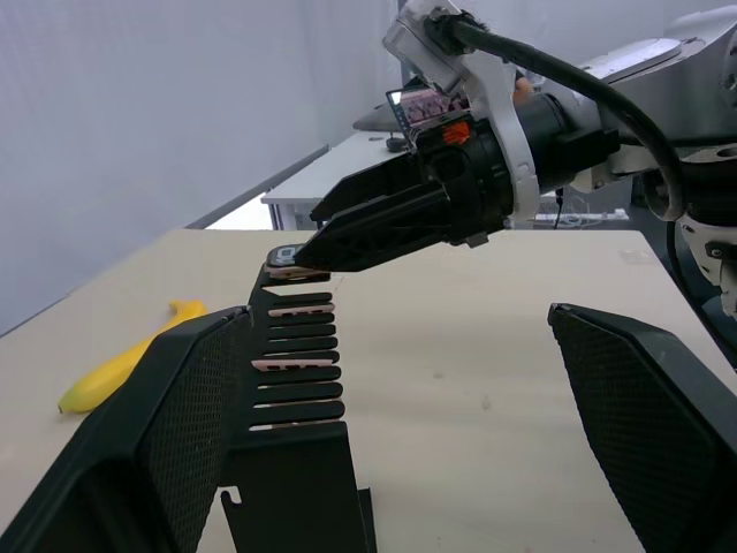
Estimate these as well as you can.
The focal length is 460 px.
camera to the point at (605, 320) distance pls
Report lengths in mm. About 82 mm.
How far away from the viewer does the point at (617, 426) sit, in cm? 7.7 cm, roughly.
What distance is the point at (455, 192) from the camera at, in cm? It's about 19.8 cm away.
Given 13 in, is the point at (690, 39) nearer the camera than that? yes
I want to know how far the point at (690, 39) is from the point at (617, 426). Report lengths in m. About 0.206 m apart.
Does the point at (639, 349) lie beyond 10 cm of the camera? no
